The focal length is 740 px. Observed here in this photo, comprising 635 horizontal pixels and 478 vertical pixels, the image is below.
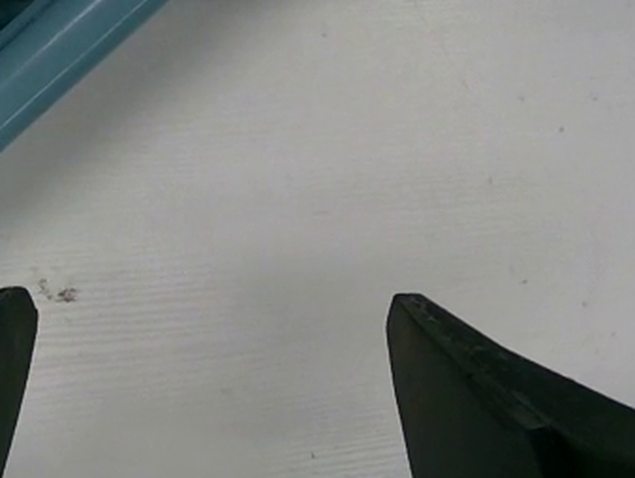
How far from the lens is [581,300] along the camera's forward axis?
1.215 feet

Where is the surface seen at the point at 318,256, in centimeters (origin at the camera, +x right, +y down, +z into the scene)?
(0.0, 0.8, 33.3)

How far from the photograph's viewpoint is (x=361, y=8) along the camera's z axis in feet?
1.001

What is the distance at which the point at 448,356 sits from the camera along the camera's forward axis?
11.2 cm

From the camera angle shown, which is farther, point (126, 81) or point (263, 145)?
point (263, 145)

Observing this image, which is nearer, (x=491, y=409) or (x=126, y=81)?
(x=491, y=409)

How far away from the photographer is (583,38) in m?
0.331

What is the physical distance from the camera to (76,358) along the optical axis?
0.320 metres

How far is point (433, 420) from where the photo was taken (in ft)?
0.397

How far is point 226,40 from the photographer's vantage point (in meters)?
0.296

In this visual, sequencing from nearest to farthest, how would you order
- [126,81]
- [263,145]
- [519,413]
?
1. [519,413]
2. [126,81]
3. [263,145]

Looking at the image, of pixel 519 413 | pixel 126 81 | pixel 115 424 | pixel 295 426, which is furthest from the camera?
pixel 295 426

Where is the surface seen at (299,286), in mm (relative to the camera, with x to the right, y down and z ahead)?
(-9, 22, 335)

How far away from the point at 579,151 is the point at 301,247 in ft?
0.441

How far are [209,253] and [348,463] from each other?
0.430 ft

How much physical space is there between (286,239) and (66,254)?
0.314 ft

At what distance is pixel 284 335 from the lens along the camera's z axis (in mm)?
340

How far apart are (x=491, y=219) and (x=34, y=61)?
0.727 ft

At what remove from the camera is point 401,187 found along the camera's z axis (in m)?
0.332

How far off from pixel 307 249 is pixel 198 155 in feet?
0.213

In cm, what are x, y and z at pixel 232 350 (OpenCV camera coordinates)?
(-4.0, 5.1, 33.7)

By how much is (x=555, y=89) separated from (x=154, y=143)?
178 millimetres

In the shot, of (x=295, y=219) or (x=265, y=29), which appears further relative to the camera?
(x=295, y=219)
